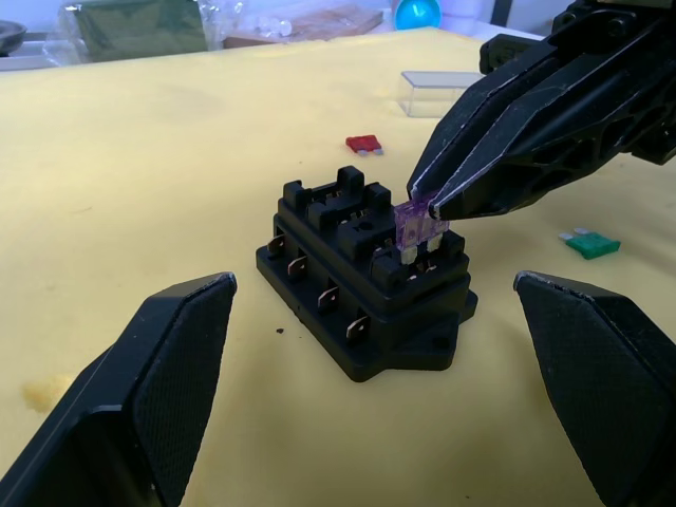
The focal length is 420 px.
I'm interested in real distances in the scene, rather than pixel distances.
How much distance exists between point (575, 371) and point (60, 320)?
152 mm

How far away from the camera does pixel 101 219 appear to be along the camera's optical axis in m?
0.188

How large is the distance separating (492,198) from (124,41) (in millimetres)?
450

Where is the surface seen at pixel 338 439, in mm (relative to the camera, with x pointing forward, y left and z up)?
(104, -1, -49)

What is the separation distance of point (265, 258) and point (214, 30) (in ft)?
1.586

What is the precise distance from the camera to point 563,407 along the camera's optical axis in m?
0.081

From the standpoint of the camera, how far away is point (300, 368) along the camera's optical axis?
0.406 ft

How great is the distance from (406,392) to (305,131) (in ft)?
0.660

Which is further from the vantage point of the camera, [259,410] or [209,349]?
[259,410]

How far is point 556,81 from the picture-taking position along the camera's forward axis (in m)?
0.098

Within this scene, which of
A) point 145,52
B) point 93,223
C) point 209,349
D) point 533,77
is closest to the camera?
point 209,349

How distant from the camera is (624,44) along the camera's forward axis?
0.100m

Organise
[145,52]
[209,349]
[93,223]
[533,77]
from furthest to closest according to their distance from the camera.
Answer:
[145,52] > [93,223] > [533,77] > [209,349]

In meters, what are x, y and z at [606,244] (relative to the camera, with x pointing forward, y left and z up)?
(0.173, -0.116, 0.002)

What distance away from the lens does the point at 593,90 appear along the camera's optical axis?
3.81 inches

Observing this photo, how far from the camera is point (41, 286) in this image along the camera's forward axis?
5.97 inches

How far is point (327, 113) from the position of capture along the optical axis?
30.3 cm

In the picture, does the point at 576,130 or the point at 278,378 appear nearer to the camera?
the point at 576,130

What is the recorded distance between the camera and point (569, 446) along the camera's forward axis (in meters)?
0.099

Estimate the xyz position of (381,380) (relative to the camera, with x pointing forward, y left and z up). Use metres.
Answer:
(0.120, -0.014, -0.039)

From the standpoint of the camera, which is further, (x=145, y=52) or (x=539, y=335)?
(x=145, y=52)

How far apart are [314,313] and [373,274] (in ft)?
0.091

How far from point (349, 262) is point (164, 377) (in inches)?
2.68
